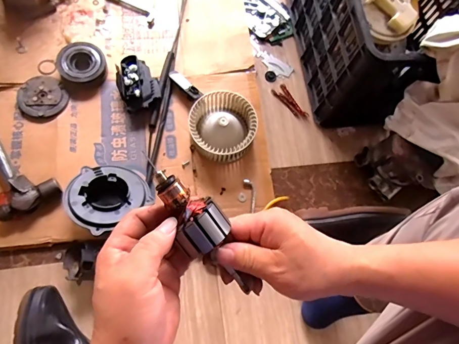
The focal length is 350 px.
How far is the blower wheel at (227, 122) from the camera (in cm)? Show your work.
Endpoints: (223, 90), (223, 162)
Real size: about 15.8 cm
Apparent size = 162 - 90 = 72 px
Depth = focal length * real size / apparent size = 350 * 15.8 / 72 = 76.8 cm
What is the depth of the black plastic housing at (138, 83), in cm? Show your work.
Endpoints: (125, 57), (148, 107)
Real size: about 12.6 cm
Apparent size = sqrt((148 - 125)^2 + (107 - 57)^2) = 55 px
Depth = focal length * real size / apparent size = 350 * 12.6 / 55 = 80.2 cm
